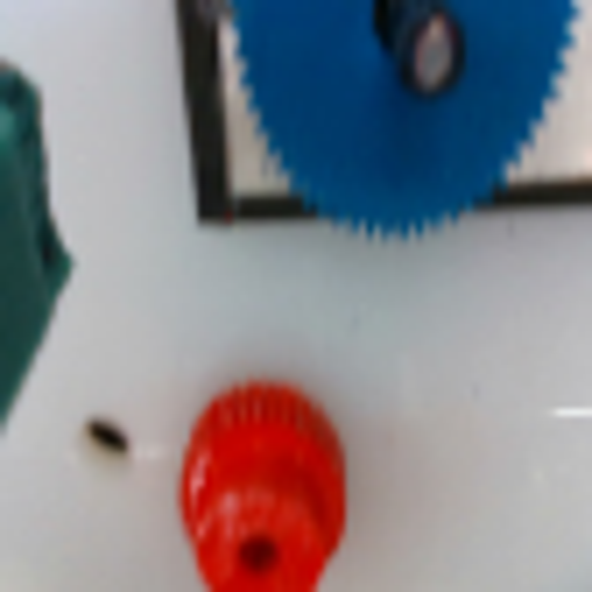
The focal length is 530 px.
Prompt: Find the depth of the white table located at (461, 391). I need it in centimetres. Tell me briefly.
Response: It's roughly 34 cm from the lens.

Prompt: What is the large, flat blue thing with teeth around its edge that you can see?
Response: It is a blue gear.

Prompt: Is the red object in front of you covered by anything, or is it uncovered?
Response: The red object is uncovered.

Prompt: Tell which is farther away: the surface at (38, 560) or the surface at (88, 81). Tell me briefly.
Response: That's the surface at (38, 560).

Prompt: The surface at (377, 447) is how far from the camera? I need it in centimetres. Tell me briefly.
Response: Looks like 35 cm.

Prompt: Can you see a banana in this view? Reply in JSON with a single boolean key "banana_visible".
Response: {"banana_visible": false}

